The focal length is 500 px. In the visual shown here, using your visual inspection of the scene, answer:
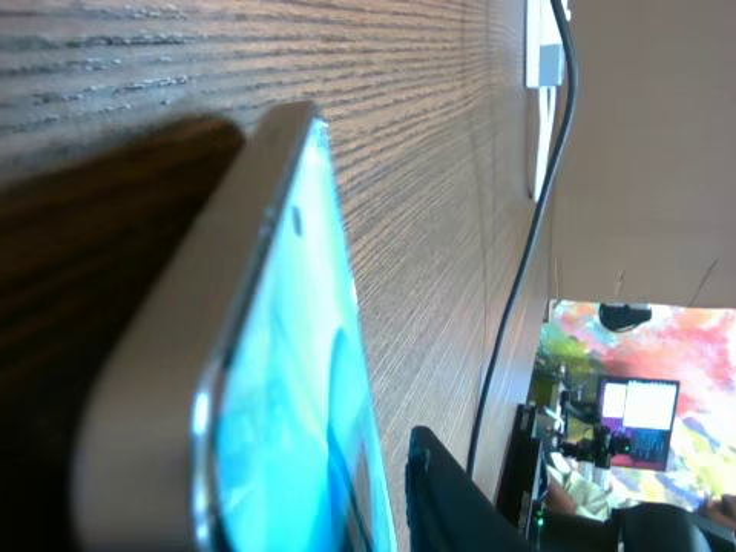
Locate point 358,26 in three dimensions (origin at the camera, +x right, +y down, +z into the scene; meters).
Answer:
(-0.002, -0.059, 0.117)

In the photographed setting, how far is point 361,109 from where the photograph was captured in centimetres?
12.1

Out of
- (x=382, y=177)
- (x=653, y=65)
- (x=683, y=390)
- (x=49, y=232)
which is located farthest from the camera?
(x=683, y=390)

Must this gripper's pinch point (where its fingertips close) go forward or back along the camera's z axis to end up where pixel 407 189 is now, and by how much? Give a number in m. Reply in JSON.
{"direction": "forward", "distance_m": 0.060}

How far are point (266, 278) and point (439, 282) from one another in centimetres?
14.3

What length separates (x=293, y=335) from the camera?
0.067m

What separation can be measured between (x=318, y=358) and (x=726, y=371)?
2.713 meters

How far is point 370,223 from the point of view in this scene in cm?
13.2

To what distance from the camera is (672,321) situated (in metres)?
2.248

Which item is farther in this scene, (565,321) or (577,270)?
(565,321)

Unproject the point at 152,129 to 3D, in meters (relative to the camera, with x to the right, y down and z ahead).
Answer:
(-0.028, -0.019, 0.064)

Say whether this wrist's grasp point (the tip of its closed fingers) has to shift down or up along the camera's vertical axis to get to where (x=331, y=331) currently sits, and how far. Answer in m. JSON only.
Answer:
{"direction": "up", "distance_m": 0.025}

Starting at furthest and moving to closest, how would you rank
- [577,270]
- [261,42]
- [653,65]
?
1. [577,270]
2. [653,65]
3. [261,42]

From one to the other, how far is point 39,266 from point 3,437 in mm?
18

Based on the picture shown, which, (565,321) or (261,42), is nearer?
(261,42)

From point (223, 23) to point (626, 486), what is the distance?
2.905 meters

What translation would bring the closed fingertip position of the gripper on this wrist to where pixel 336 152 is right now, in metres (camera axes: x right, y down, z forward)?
(-0.004, -0.062, 0.016)

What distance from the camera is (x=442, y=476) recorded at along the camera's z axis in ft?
0.235

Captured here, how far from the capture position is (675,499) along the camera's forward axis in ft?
7.848

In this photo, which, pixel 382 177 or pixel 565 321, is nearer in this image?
pixel 382 177

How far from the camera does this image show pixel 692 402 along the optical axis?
230.6 cm

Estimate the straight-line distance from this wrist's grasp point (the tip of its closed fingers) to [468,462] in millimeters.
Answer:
214

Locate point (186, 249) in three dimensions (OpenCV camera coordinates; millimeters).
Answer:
(-24, -4, 65)

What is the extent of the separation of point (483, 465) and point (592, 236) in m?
0.568

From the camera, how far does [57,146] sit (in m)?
0.053

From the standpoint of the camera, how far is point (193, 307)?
0.057m

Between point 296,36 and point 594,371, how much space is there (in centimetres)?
262.3
